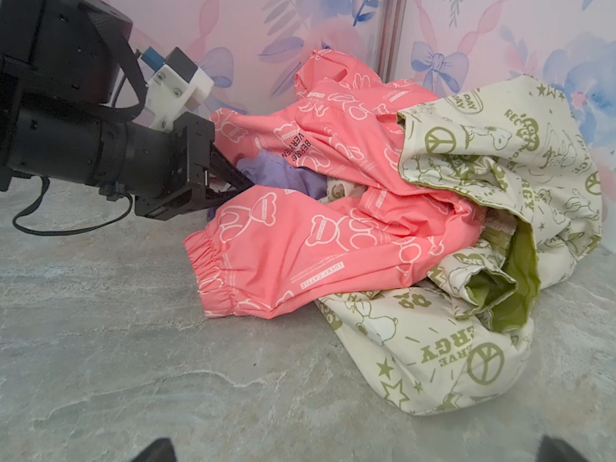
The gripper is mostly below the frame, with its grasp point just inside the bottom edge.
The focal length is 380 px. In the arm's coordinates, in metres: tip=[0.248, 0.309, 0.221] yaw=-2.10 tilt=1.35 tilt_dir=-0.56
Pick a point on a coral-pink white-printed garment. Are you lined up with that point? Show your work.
Coral-pink white-printed garment: at (284, 249)
Where the gripper would land if lowered straight down: below the image
Error right in the image ≈ -0.049 m
Error up in the image ≈ 0.227 m
Image right, in the arm's axes = (cos(yaw), sin(yaw)) = (cos(-2.10), sin(-2.10)) = (-0.505, -0.863)
Image up, in the arm's axes = (-sin(yaw), cos(yaw)) = (0.863, -0.505)
Move = error right * image right + error up * image up = -0.049 * (-0.505, -0.863) + 0.227 * (0.863, -0.505) = (0.221, -0.072) m
New position = tip + move = (0.248, 0.309) + (0.221, -0.072) = (0.469, 0.237) m
Length of the move = sqrt(0.221^2 + (-0.072)^2) = 0.232 m
Lined up (within 0.02 m)? 0.232 >= 0.02, so no
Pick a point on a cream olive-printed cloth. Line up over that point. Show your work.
Cream olive-printed cloth: at (438, 338)
Where the gripper would land if lowered straight down: below the image
Error right in the image ≈ 0.079 m
Error up in the image ≈ 0.136 m
Image right, in the arm's axes = (cos(yaw), sin(yaw)) = (cos(-2.10), sin(-2.10)) = (-0.505, -0.863)
Image up, in the arm's axes = (-sin(yaw), cos(yaw)) = (0.863, -0.505)
Move = error right * image right + error up * image up = 0.079 * (-0.505, -0.863) + 0.136 * (0.863, -0.505) = (0.077, -0.137) m
New position = tip + move = (0.248, 0.309) + (0.077, -0.137) = (0.325, 0.172) m
Length of the move = sqrt(0.077^2 + (-0.137)^2) = 0.157 m
Lined up to begin with (within 0.02 m)? 0.157 >= 0.02, so no
